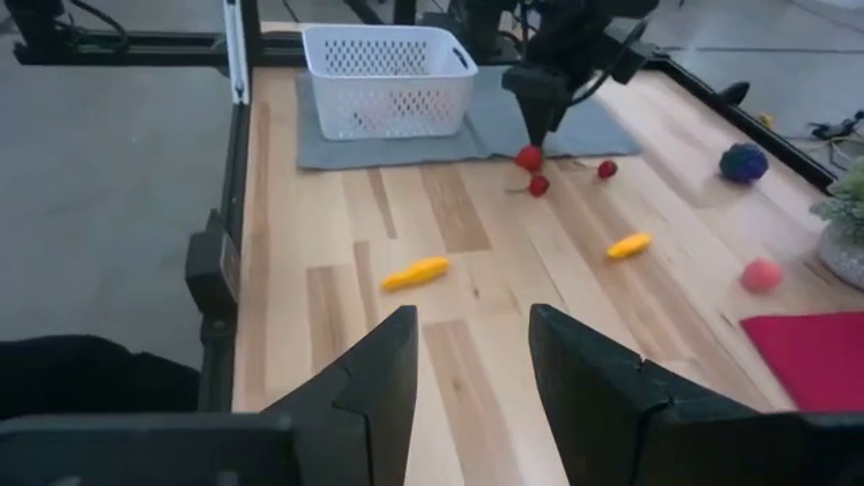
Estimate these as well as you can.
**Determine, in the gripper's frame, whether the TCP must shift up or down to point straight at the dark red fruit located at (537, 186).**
Down.

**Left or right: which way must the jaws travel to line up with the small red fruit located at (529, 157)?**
Right.

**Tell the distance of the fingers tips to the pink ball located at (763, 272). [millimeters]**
439 mm.

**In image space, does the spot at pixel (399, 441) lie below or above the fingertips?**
Below.

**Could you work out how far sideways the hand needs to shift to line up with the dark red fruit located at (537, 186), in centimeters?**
10.5 cm right.

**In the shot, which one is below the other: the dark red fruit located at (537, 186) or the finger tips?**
The finger tips.

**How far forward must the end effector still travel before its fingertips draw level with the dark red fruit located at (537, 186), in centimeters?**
38.4 cm.

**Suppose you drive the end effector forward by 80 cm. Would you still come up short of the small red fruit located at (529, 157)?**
Nope.

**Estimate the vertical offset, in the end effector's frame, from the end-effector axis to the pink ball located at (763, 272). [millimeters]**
116 mm down.

